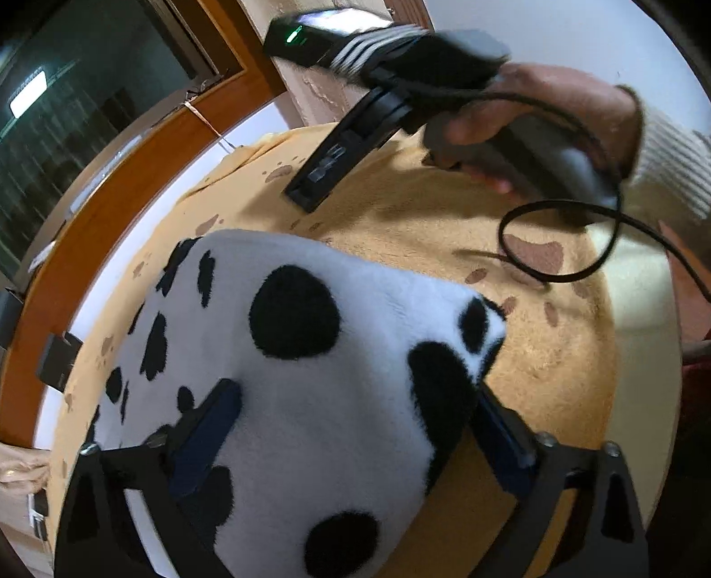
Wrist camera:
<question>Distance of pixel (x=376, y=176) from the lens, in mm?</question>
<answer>The depth is 250 millimetres.</answer>
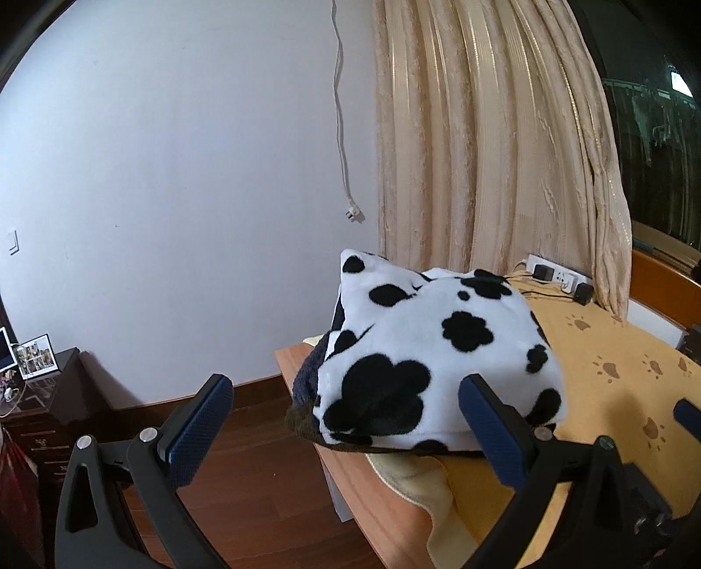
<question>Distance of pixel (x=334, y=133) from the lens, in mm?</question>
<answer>The depth is 940 millimetres.</answer>
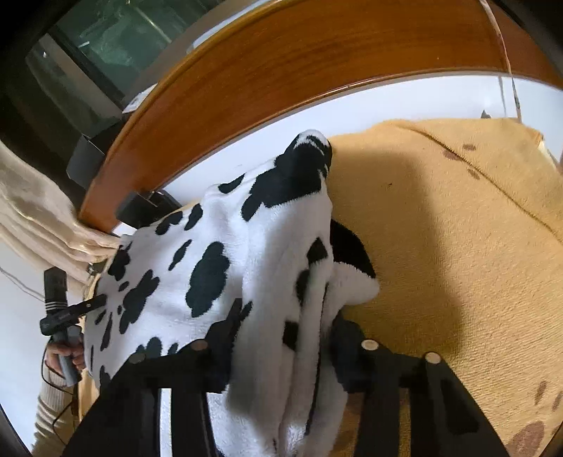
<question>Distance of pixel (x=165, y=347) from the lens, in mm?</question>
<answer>The depth is 138 millimetres.</answer>
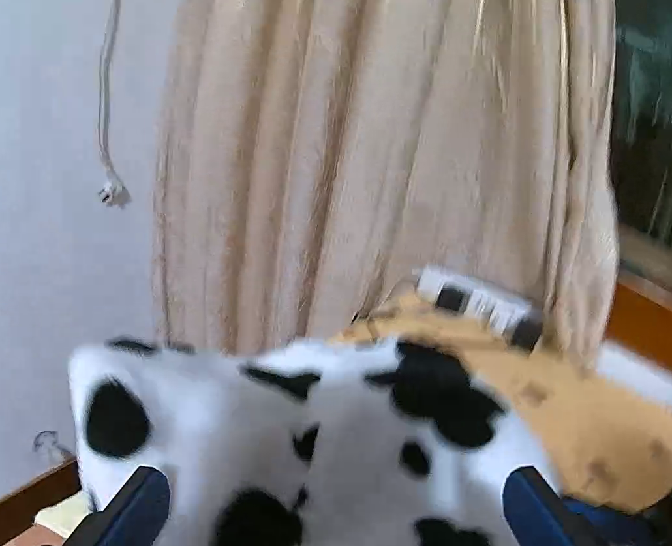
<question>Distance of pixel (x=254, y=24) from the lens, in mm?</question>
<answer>The depth is 698 millimetres.</answer>
